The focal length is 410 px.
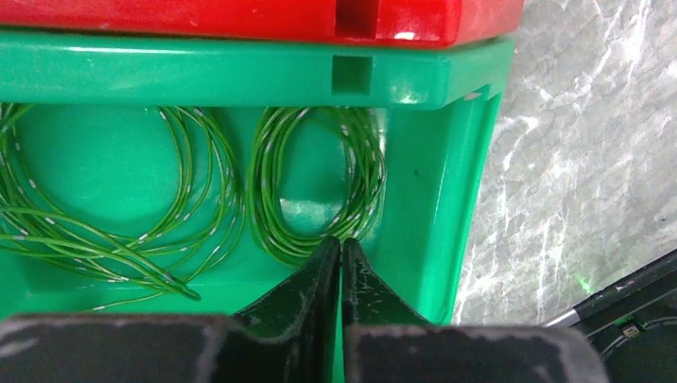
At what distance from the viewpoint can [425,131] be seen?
5.11 inches

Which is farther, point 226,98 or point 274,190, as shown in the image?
point 274,190

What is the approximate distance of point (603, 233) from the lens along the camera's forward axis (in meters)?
0.200

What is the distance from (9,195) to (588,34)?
22.0cm

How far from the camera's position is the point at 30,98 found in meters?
0.066

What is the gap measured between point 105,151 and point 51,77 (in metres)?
0.092

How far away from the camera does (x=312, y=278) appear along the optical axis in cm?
10.1

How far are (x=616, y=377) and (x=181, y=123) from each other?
244 mm

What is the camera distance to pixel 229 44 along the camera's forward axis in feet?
0.216

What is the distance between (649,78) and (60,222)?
24.0 centimetres

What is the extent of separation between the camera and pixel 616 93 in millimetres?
165

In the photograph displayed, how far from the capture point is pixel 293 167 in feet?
0.521

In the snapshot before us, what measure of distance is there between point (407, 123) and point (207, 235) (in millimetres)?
90

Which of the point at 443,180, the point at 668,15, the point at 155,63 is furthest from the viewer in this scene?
the point at 668,15

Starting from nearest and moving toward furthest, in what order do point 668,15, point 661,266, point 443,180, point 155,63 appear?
point 155,63, point 443,180, point 668,15, point 661,266

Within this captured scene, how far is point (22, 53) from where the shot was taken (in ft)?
0.206

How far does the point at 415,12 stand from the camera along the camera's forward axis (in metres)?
0.067

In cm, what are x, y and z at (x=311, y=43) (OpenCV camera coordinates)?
(-0.4, -2.4, 6.7)

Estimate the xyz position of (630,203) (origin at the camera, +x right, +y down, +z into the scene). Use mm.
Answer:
(144, 6, 193)

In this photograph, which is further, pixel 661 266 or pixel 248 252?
pixel 661 266

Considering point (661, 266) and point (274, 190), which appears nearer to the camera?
point (274, 190)

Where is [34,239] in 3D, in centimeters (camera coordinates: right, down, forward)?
(-11.0, 1.7, 15.1)

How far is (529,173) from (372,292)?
12.0 centimetres
